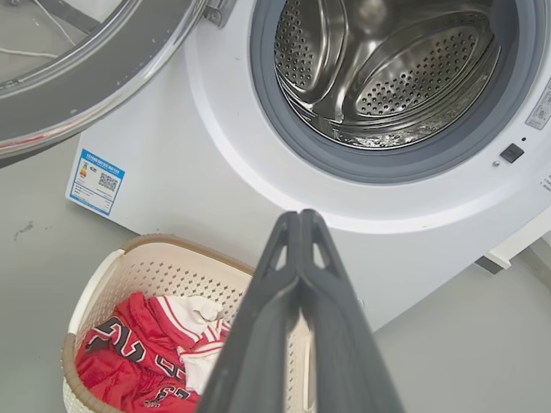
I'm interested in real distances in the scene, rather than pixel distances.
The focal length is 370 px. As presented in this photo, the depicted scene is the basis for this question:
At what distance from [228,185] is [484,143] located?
1.182 ft

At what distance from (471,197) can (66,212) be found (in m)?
0.653

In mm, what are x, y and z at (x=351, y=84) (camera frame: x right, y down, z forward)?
(173, -278, 824)

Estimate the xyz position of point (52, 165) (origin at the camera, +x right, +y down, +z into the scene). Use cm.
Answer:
(-41.0, -7.6, 70.8)

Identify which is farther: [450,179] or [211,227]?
[211,227]

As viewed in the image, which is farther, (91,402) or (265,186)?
(265,186)

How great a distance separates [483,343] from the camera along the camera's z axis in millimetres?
991

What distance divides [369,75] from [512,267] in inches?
44.68

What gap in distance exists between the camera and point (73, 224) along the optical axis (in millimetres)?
644

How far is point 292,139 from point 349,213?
148 millimetres

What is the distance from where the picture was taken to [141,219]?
63.0 cm

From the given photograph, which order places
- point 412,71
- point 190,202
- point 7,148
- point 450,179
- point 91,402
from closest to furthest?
1. point 7,148
2. point 91,402
3. point 450,179
4. point 190,202
5. point 412,71

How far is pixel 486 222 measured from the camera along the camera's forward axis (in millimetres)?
512

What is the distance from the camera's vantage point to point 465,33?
2.344 feet

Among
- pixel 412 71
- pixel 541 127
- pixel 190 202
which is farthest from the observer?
pixel 412 71

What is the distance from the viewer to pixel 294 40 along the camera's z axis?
77.8 cm

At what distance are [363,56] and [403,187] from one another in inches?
15.36

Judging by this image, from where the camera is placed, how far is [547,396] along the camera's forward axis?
3.173ft

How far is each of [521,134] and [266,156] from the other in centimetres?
34.2

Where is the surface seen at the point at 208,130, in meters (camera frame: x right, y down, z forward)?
(-0.090, -0.102, 0.506)

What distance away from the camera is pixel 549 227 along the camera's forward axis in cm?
117.7

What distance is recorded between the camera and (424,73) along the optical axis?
0.780m

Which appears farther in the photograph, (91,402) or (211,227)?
(211,227)
